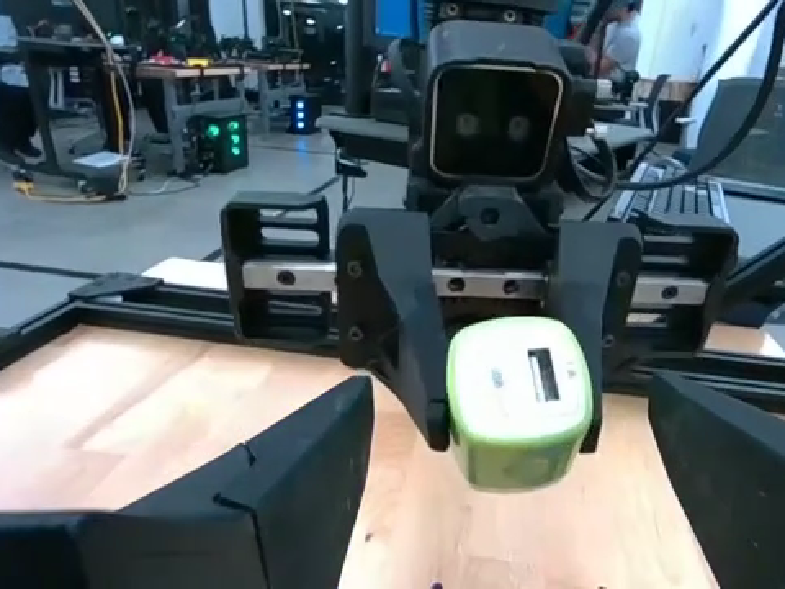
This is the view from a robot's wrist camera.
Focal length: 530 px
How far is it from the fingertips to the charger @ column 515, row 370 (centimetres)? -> ~0.5 centimetres.
